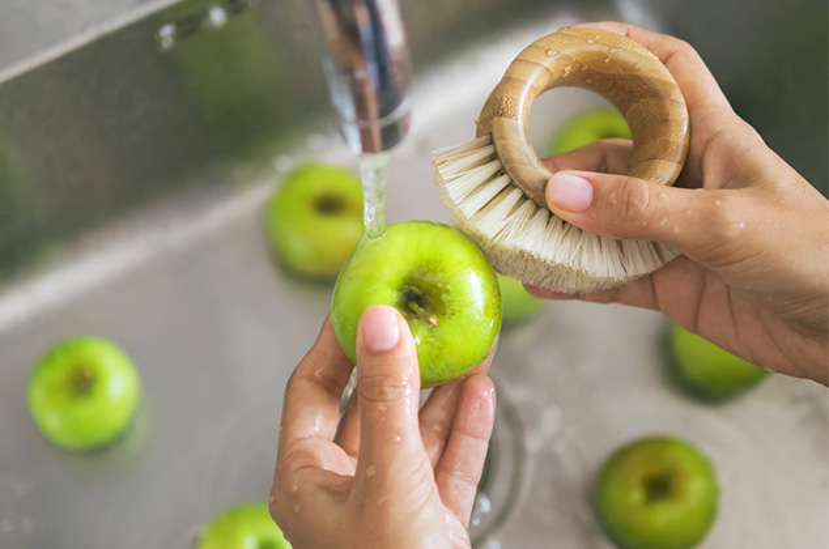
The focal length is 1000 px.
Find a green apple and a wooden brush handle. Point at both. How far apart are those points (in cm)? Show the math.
Green apple: at (424, 296), depth ≈ 35.7 cm
Wooden brush handle: at (603, 79), depth ≈ 38.1 cm
Difference across the image ≈ 10.8 cm
Depth difference = 38.1 - 35.7 = 2.4 cm
Straight-line distance = sqrt(difference across the image^2 + depth difference^2) = sqrt(10.8^2 + 2.4^2) = 11.1 cm
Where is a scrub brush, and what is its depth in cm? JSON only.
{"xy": [521, 178], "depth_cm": 36.2}
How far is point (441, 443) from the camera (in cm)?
40.9
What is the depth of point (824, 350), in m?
0.38
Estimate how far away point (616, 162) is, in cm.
43.6
